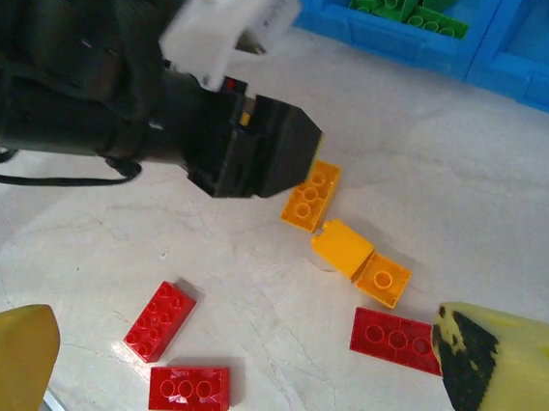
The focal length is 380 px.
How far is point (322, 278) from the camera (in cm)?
32.4
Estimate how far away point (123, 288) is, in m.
0.376
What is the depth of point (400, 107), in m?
0.360
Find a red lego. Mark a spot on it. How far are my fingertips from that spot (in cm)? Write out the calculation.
Where the fingertips would meet: pixel (244, 323), depth ≈ 9.3 cm
Red lego: pixel (390, 338), depth ≈ 27.3 cm
Forward = object depth − fingertip depth = 27.3 − 9.3 = 18.0 cm
Right of the fingertips ≈ 10.8 cm
Down from the fingertips ≈ 7.9 cm
Total distance = √(forward² + right² + down²) = √(18.0² + 10.8² + 7.9²) = 22.4 cm
